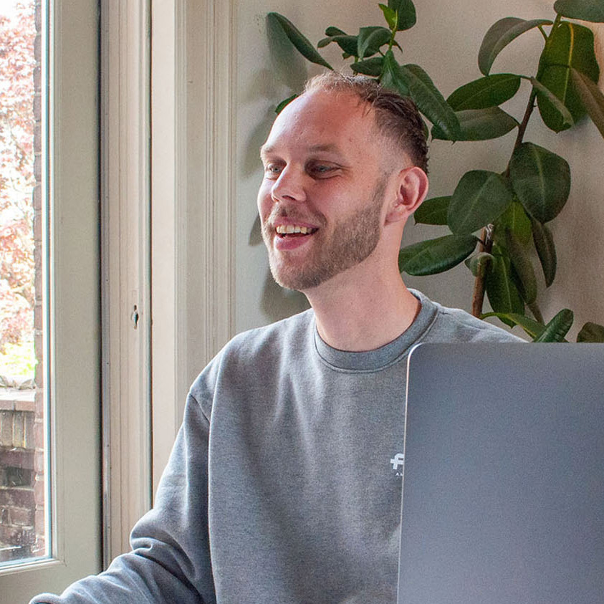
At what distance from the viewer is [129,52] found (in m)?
2.08

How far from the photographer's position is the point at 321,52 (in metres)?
2.49

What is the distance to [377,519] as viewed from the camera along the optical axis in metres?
1.29

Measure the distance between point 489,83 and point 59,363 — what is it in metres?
1.15

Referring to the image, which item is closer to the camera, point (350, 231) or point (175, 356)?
point (350, 231)

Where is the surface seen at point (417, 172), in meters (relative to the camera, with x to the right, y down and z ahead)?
(0.19, -0.21, 1.65)

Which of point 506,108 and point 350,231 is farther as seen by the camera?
point 506,108

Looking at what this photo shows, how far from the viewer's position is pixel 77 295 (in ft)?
6.67

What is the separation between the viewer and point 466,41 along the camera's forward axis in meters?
2.63

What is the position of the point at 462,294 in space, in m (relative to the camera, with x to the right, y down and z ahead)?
(0.42, -0.02, 2.61)

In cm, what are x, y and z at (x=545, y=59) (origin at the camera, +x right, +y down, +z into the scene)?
(56, -56, 232)

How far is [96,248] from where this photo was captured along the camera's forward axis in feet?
6.85

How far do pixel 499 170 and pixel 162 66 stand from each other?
931 mm

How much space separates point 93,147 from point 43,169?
0.47 feet

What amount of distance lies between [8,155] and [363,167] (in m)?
0.75

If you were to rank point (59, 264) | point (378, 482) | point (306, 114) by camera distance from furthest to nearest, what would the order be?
point (59, 264) → point (306, 114) → point (378, 482)

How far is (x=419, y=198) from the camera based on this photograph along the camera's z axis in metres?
1.64

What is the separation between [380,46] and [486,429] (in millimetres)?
1931

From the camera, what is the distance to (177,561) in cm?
141

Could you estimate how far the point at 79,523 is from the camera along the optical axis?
6.60ft

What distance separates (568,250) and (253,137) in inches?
32.0

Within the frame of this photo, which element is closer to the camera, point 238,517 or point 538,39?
point 238,517

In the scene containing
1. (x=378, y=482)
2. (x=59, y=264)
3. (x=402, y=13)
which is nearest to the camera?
(x=378, y=482)
